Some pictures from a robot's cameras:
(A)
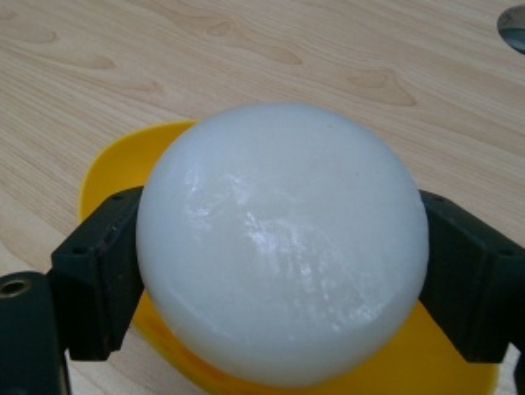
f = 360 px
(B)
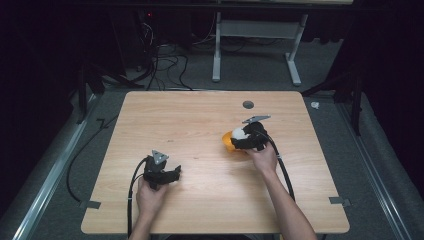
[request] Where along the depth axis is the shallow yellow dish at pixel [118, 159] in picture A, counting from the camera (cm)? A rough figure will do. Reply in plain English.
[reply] 12cm or so.
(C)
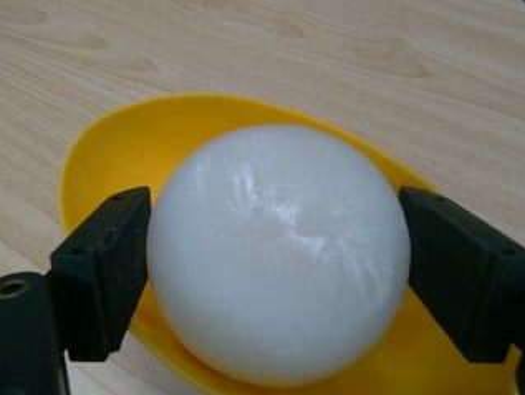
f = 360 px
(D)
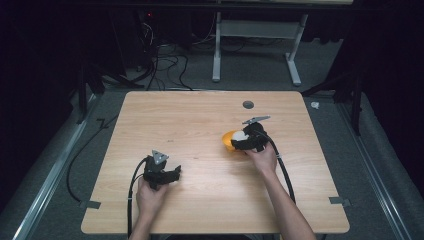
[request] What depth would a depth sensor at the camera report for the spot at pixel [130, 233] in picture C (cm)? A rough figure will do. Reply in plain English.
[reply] Maybe 8cm.
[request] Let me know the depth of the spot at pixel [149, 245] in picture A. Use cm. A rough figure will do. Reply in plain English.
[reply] 7cm or so.
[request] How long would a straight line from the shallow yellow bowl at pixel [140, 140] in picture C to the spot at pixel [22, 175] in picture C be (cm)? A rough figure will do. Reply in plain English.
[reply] Around 9cm, point to point.
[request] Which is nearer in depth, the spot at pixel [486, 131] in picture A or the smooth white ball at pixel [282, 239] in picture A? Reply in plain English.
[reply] The closer one is the smooth white ball at pixel [282, 239] in picture A.
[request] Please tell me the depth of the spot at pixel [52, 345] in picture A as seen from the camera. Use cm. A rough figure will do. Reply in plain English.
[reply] The spot at pixel [52, 345] in picture A sits about 5cm away.
